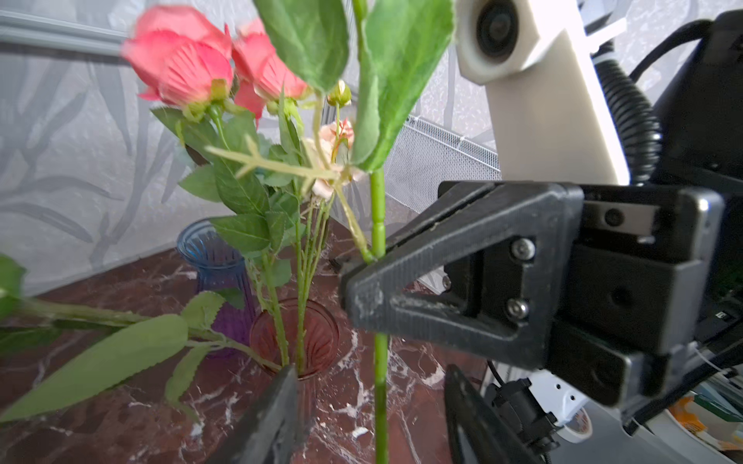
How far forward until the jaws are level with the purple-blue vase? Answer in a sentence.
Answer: Looking down the gripper's axis, the fingertips are behind the purple-blue vase by 24.1 centimetres.
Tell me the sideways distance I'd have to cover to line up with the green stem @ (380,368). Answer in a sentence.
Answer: The lateral move that lines the hand up with the green stem @ (380,368) is 0.5 centimetres right.
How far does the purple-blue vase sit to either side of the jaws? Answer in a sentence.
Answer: Lining my fingers up with the purple-blue vase takes a sideways move of 21.8 centimetres left.
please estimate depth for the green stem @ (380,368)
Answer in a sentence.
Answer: The estimated depth of the green stem @ (380,368) from the camera is 9.8 centimetres.
